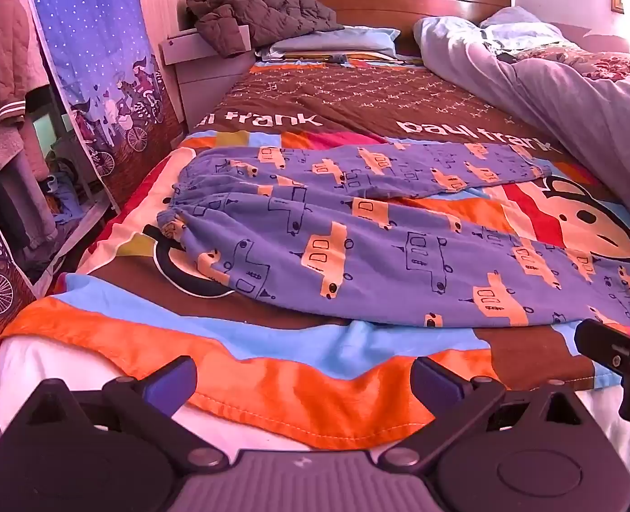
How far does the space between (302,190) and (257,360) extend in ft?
0.77

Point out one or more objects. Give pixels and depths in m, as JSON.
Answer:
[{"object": "colourful Paul Frank blanket", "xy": [336, 99], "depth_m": 0.820}, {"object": "dark quilted jacket", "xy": [255, 8], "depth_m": 1.193}]

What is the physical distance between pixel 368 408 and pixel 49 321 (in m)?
0.23

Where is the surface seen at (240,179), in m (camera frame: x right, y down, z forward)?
(-0.096, -0.100, 0.420)

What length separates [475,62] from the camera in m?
0.91

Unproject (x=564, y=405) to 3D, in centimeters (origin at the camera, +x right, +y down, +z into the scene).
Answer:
(7.2, 4.1, 6.9)

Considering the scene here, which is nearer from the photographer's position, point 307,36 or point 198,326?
point 198,326

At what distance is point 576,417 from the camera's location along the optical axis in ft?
0.20

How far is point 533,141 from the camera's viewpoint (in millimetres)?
659

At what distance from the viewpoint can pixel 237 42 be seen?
1.21 m

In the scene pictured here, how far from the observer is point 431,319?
0.26 m

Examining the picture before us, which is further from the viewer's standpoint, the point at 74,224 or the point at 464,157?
the point at 74,224

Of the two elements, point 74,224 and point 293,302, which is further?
point 74,224

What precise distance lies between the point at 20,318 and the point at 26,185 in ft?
2.34

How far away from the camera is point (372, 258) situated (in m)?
0.32

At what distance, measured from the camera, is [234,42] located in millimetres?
1210

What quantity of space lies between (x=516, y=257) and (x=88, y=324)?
1.349 feet

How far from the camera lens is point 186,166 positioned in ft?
1.51
